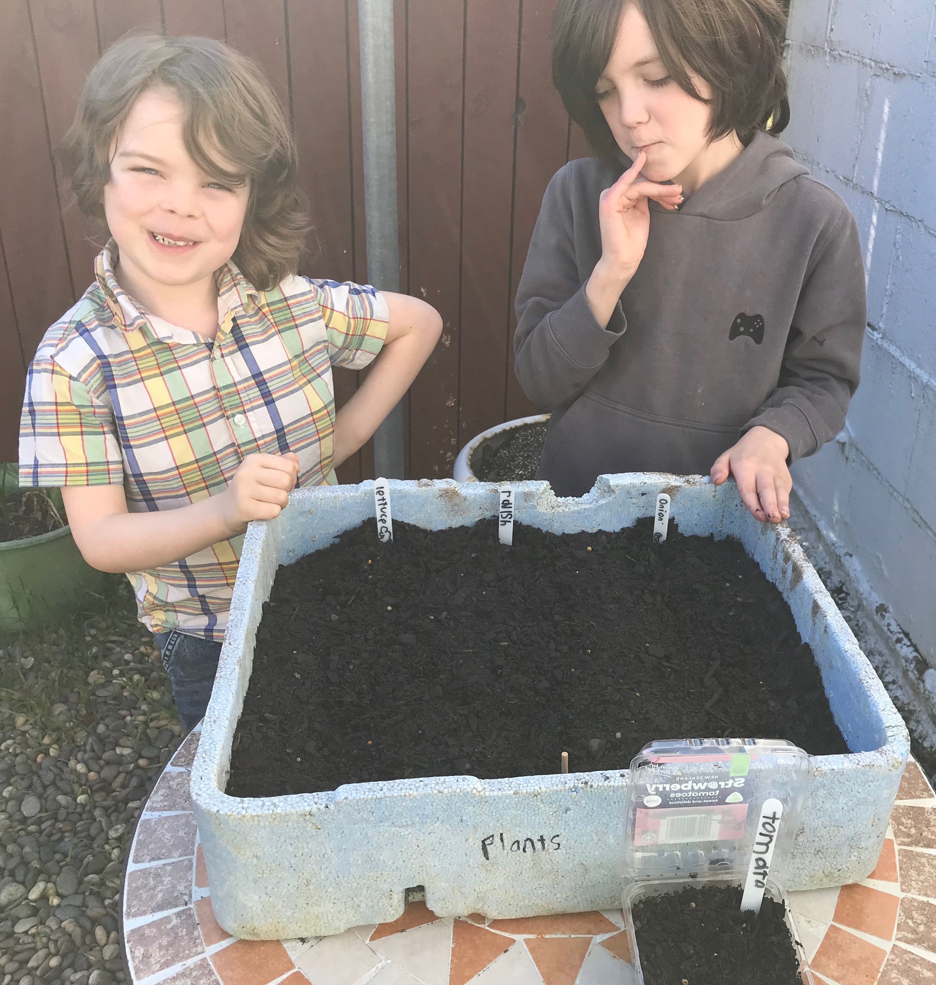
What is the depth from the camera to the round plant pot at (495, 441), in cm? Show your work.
Edge pixels: (458, 481), (539, 414)
Actual size parallel to the image plane ≈ 27.7 cm
Size in pixels = √((539 - 458)² + (481 - 414)²) = 105 px
Focal length ≈ 920 px
Distance from the camera = focal length × actual size / size in pixels = 920 × 27.7 / 105 = 242.7 cm
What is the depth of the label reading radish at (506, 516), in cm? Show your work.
Edge pixels: (507, 488), (505, 544)
Actual size parallel to the image plane ≈ 7.9 cm
Size in pixels = √((507 - 505)² + (544 - 488)²) = 56 px
Distance from the camera = focal length × actual size / size in pixels = 920 × 7.9 / 56 = 129.8 cm
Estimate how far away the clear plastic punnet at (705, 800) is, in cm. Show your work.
Edge pixels: (626, 803), (803, 803)
Actual size parallel to the image plane ≈ 16.3 cm
Size in pixels = 803 - 626 = 177 px
Distance from the camera = focal length × actual size / size in pixels = 920 × 16.3 / 177 = 84.7 cm
